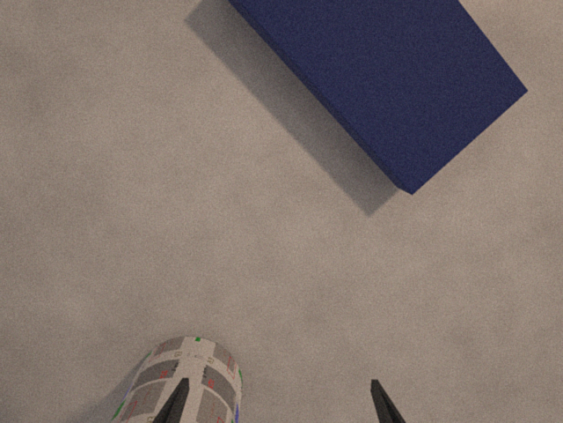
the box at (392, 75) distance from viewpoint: 208 millimeters
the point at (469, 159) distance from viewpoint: 249 millimeters
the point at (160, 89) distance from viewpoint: 236 millimeters
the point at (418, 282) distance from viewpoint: 268 millimeters
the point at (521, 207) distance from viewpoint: 257 millimeters
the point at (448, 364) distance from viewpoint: 282 millimeters
